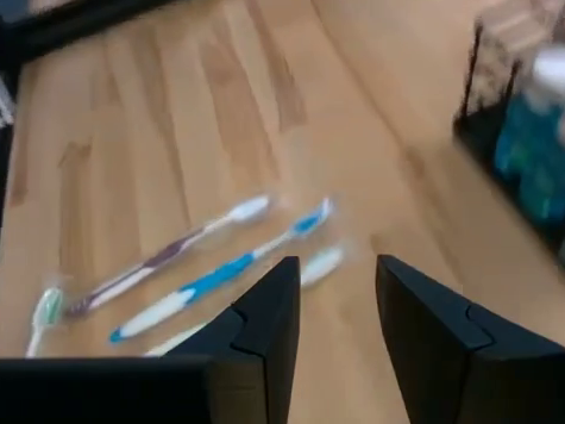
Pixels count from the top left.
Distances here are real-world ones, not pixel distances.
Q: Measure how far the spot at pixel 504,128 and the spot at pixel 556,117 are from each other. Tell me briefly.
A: Around 48 millimeters.
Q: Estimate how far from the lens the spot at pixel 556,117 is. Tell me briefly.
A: Approximately 195 millimeters.
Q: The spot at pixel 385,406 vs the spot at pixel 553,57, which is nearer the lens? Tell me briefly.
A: The nearer one is the spot at pixel 553,57.
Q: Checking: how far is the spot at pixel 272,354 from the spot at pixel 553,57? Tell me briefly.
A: Looks like 221 millimeters.
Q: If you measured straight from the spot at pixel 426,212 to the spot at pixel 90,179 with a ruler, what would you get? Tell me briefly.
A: It's about 312 millimeters.
